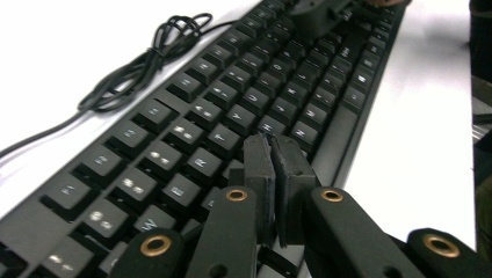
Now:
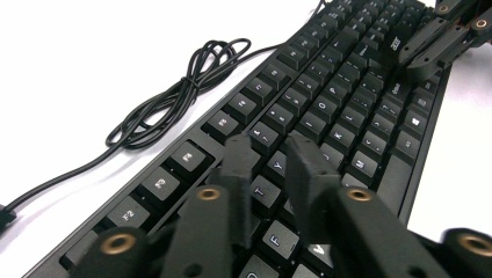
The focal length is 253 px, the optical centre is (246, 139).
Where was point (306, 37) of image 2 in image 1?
[263, 9]
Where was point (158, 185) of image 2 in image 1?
[128, 135]
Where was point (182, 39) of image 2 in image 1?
[147, 16]
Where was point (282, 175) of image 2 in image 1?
[241, 124]
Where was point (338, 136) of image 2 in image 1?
[291, 91]
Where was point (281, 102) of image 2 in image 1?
[239, 65]
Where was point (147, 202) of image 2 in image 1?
[119, 150]
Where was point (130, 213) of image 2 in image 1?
[103, 158]
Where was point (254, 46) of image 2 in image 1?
[215, 21]
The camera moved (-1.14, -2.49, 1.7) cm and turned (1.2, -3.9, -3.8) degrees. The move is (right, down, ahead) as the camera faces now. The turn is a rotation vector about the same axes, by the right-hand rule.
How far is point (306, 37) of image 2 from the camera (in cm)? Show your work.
In image 1: (263, 9)
Lens distortion: small
Without the rotation = (263, 9) rotated by (-1.2, 3.9, 3.8) degrees = (289, 17)
Shift in y = 17 - 37 = -20 px
Pixels from centre = 17 - 139 = -122 px
Depth = (focal length * move down - pixels from centre * move ahead) / shift = (253 * (-2.49) - (-122) * 1.7) / (-20) = (-629.97 - (-207.4)) / (-20) = -422.57 / (-20) = 21.1 cm
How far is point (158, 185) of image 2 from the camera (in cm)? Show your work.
In image 1: (128, 135)
Lens distortion: small
Without the rotation = (128, 135) rotated by (-1.2, 3.9, 3.8) degrees = (149, 133)
Shift in y = 133 - 185 = -52 px
Pixels from centre = 133 - 139 = -6 px
Depth = (focal length * move down - pixels from centre * move ahead) / shift = (253 * (-2.49) - (-6) * 1.7) / (-52) = (-629.97 - (-10.2)) / (-52) = -619.77 / (-52) = 11.9 cm
